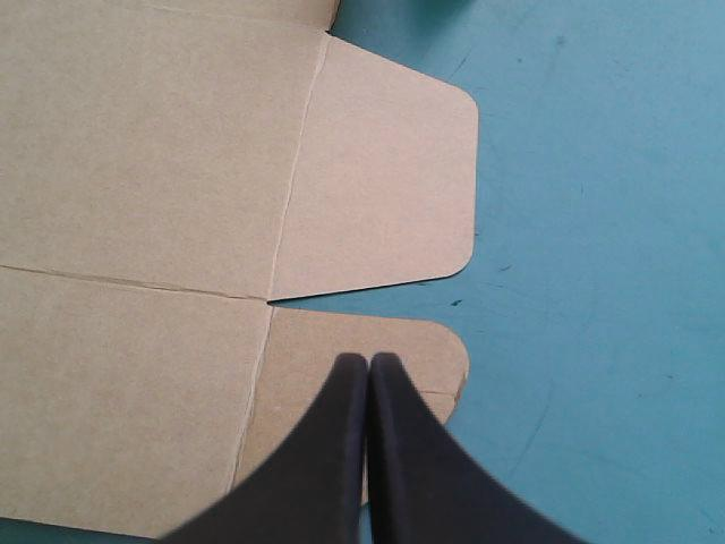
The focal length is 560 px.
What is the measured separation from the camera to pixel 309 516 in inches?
2.50

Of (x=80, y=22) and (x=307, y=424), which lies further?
(x=80, y=22)

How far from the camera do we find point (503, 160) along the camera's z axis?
0.32 m

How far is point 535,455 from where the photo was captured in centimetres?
23.9

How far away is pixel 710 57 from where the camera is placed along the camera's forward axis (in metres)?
0.38

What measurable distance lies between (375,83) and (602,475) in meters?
0.24

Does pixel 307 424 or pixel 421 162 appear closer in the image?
pixel 307 424

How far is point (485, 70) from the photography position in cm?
35.1

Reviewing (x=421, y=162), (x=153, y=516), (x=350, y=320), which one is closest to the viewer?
(x=153, y=516)

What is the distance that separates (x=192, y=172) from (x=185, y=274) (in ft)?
0.20

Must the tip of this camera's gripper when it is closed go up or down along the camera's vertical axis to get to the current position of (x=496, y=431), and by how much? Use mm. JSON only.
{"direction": "down", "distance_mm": 48}

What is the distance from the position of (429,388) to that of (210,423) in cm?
9.5

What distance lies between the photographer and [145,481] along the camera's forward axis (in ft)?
0.72

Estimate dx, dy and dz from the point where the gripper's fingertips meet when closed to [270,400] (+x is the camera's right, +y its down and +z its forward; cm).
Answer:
(-4.0, 3.4, 11.7)

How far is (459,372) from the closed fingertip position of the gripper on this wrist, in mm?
140

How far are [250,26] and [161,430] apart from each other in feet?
0.80

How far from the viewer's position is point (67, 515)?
0.696 ft

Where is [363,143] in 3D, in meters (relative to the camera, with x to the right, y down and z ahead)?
(0.001, -0.057, 0.314)

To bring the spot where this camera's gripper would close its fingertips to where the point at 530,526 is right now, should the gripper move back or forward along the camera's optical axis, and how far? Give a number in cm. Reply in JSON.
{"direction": "back", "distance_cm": 6.0}

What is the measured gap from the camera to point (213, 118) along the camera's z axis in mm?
313

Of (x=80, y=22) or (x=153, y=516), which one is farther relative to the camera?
(x=80, y=22)

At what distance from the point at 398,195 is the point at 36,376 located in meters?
0.19

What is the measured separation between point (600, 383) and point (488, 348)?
0.171ft

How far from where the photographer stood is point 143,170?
0.29 meters

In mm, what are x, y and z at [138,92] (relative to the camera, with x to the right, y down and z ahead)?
(-125, -86, 317)

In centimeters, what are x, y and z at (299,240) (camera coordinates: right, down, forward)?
(-3.1, -0.2, 27.9)

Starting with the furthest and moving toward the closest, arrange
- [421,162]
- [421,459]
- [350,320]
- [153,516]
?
1. [421,162]
2. [350,320]
3. [153,516]
4. [421,459]
